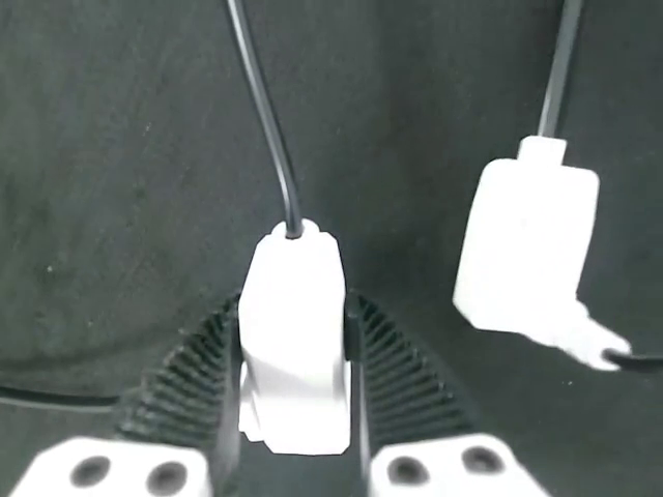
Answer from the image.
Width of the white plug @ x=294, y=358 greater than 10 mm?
Yep.

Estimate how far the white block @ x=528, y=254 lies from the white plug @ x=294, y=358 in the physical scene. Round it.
About 7 cm.

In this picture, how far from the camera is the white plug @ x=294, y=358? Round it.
About 11 cm.

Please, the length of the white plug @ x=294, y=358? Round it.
About 6 cm.

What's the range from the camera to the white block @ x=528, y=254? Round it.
About 12 cm.

